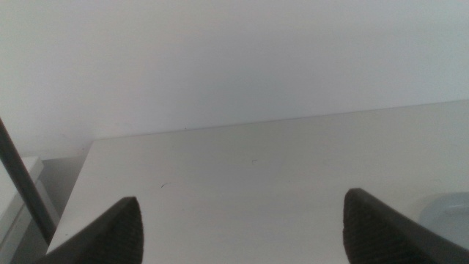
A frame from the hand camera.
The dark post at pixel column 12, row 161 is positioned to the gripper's left.
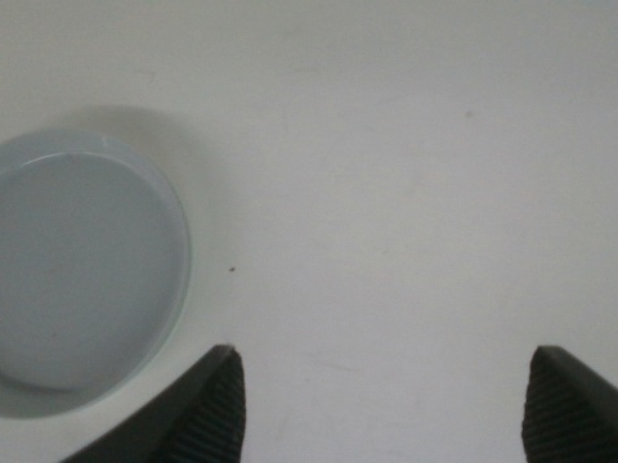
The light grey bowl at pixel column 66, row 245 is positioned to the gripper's left.
